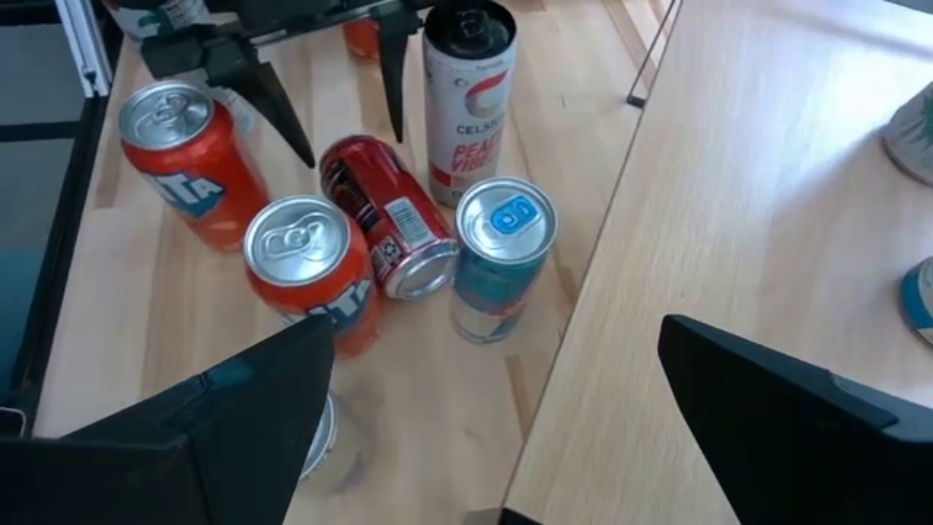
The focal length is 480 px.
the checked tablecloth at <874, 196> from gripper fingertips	Checked tablecloth not found
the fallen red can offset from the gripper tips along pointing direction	8.3 inches
